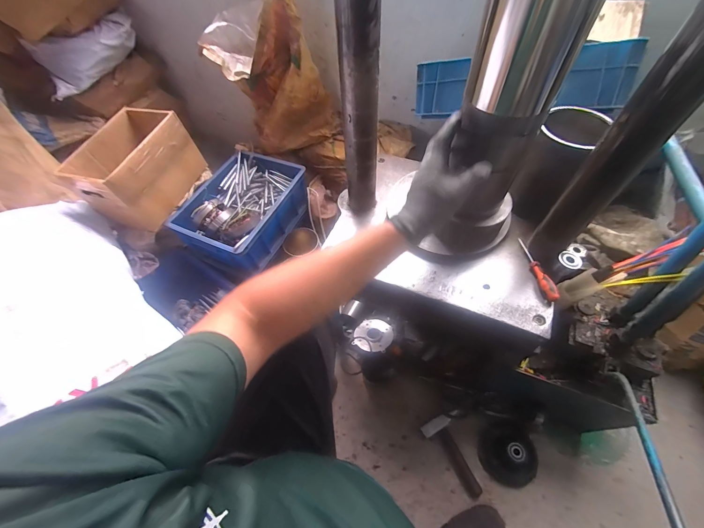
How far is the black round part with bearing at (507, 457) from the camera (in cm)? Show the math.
Edges: (509, 420), (509, 487)
Actual size across the view ≈ 17.3 cm
Apparent size = 487 - 420 = 67 px
Focal length ≈ 300 px
Depth = focal length · actual size / apparent size = 300 · 17.3 / 67 = 77.5 cm
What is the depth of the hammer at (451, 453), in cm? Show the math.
Edges: (448, 413), (473, 500)
Actual size across the view ≈ 24.0 cm
Apparent size = √((473 - 448)² + (500 - 413)²) = 91 px
Depth = focal length · actual size / apparent size = 300 · 24.0 / 91 = 79.1 cm
